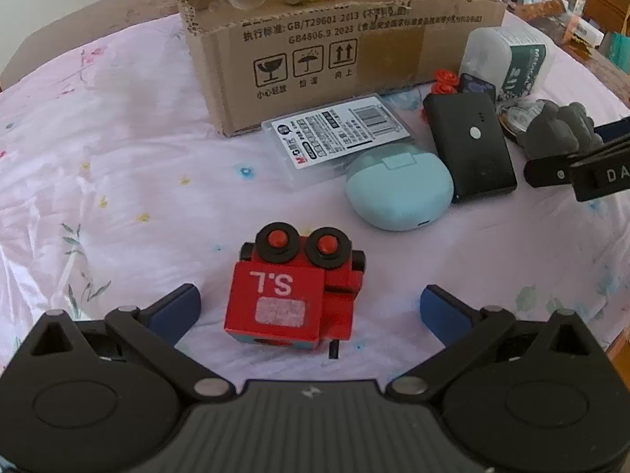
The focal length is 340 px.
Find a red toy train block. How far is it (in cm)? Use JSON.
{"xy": [295, 287], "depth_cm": 12.0}
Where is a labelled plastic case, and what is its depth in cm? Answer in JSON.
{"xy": [315, 144], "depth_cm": 19.3}
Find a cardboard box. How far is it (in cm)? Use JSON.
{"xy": [273, 60], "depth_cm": 17.8}
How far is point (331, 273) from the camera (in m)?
0.126
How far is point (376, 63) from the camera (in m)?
0.210
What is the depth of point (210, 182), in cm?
18.8
